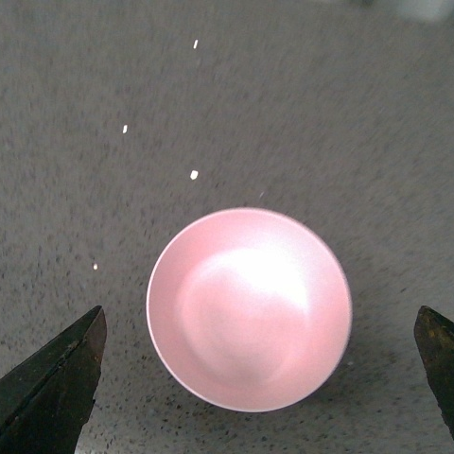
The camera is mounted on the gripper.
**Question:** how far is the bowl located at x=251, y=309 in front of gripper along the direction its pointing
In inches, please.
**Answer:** Approx. 4.9 in.

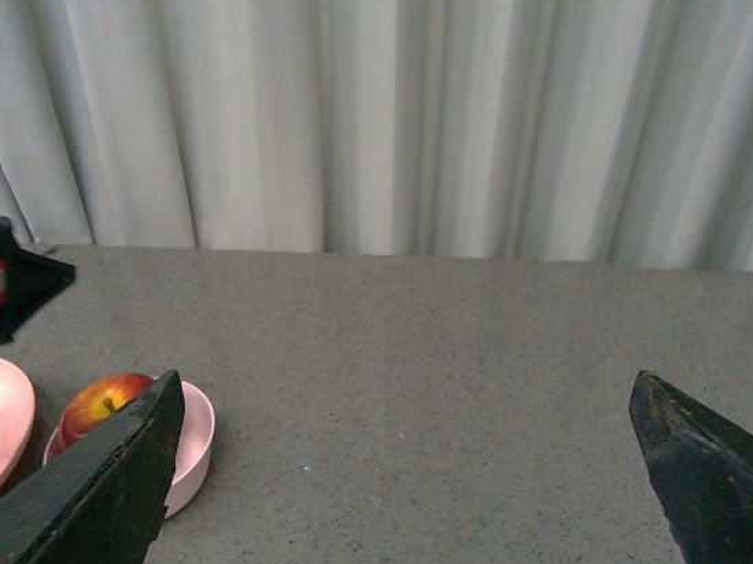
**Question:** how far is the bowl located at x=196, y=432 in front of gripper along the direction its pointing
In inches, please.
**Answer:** Approx. 9.1 in.

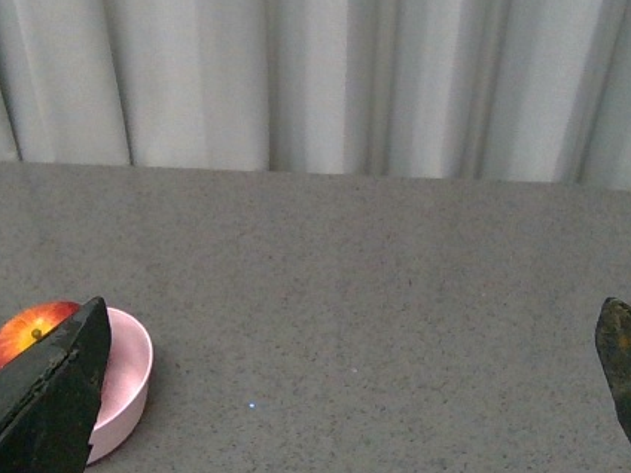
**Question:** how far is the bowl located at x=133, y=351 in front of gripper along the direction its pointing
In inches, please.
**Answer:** Approx. 9.3 in.

